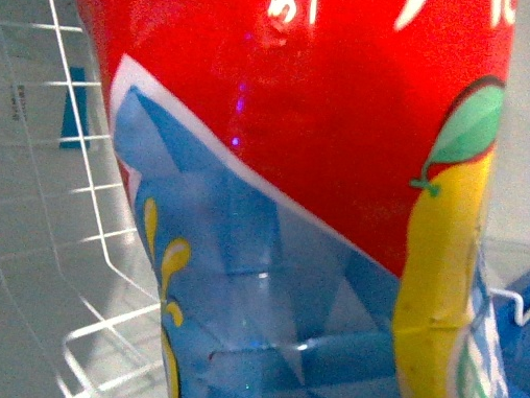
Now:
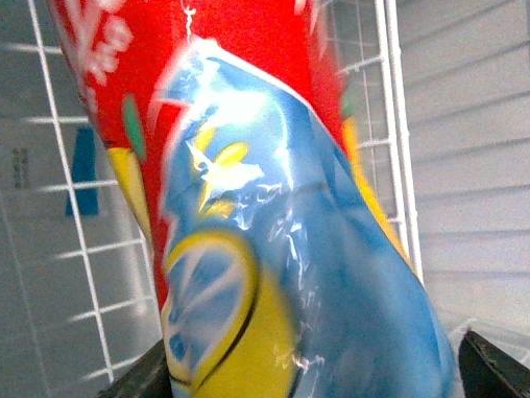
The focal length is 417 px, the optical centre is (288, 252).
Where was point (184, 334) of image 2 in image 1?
moved
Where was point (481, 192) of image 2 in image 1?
hidden
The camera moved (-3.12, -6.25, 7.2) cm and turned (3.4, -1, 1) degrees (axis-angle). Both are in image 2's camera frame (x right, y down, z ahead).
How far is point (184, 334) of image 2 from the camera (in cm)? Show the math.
Match in image 1: it moved, so can't triangulate
Estimated depth ~ 7.6 cm
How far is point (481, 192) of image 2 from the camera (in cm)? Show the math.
Match in image 1: hidden, so can't triangulate
Estimated depth ~ 38.5 cm
